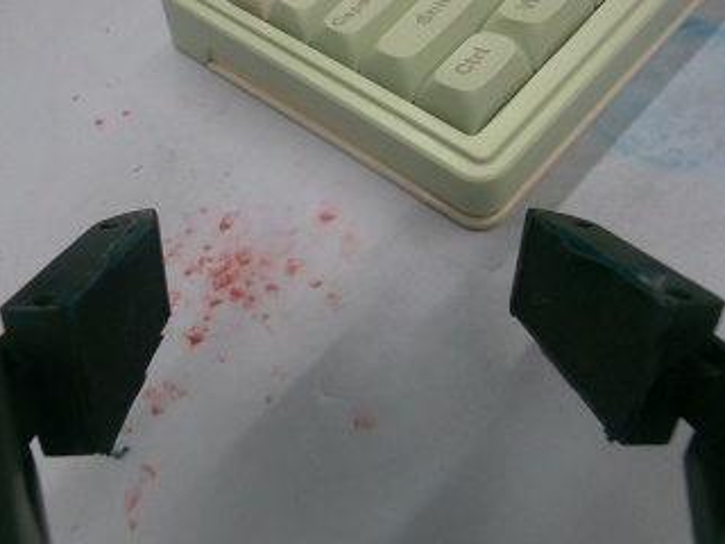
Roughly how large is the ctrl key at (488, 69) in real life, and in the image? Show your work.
Physical size ≈ 2.3 cm
Endpoints: (441, 117), (515, 43)
Size in the image = √((515 − 441)² + (117 − 43)²) = 105 px
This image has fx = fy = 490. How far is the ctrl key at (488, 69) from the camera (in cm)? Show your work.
Depth = focal length × physical size / size in the image = 490 × 2.3 / 105 = 10.7 cm
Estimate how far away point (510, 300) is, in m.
0.113
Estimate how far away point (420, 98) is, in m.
0.120
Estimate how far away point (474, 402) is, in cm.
10.9
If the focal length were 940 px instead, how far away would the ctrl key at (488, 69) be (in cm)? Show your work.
Depth = focal length × physical size / size in the image = 940 × 2.3 / 105 = 20.6 cm
